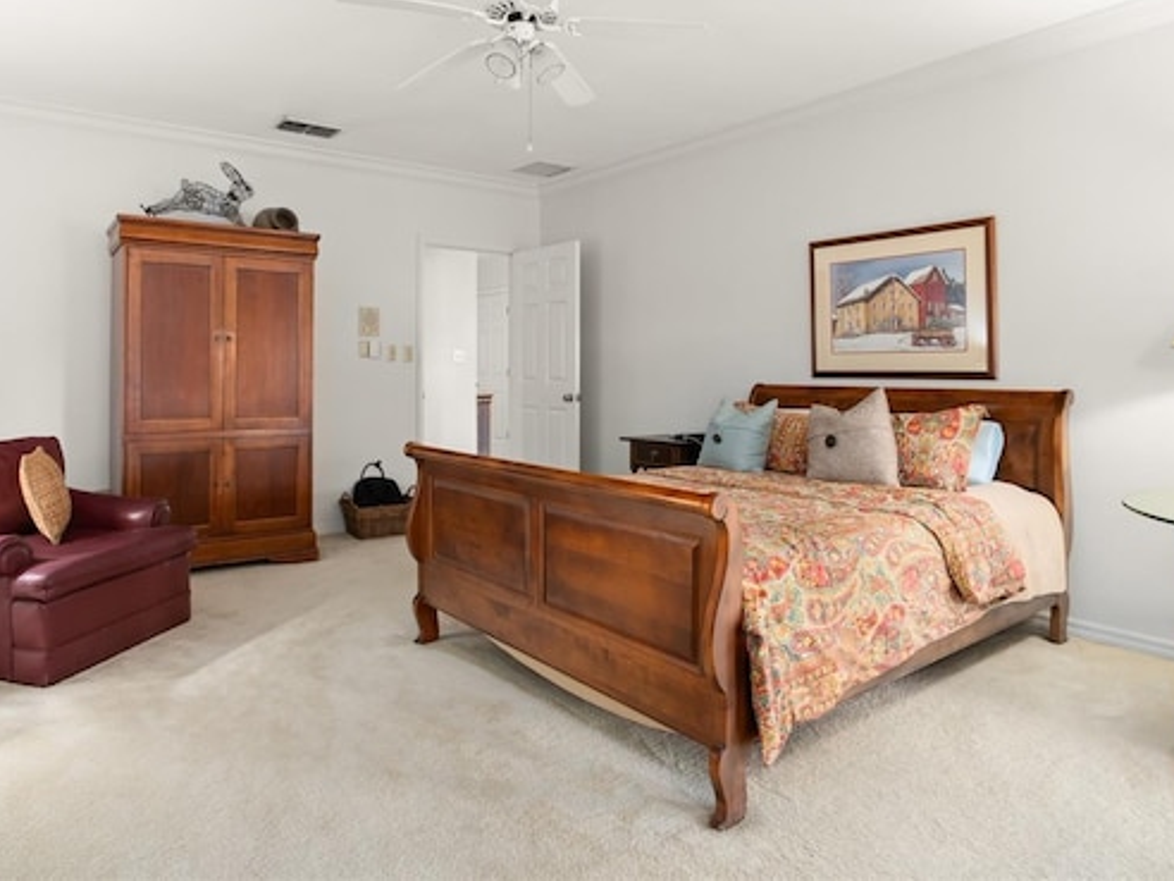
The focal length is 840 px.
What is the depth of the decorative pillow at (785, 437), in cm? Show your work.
Opposite edges: (791, 408), (785, 473)
Real span ≈ 32.8 cm
Apparent span = sqrt((791 - 785)^2 + (473 - 408)^2) = 65 px
Distance from the camera = focal length * real span / apparent span = 840 * 32.8 / 65 = 423.9 cm
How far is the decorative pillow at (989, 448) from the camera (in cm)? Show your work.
Opposite edges: (993, 420), (977, 485)
Real span ≈ 29.7 cm
Apparent span = sqrt((993 - 977)^2 + (485 - 420)^2) = 67 px
Distance from the camera = focal length * real span / apparent span = 840 * 29.7 / 67 = 372.4 cm
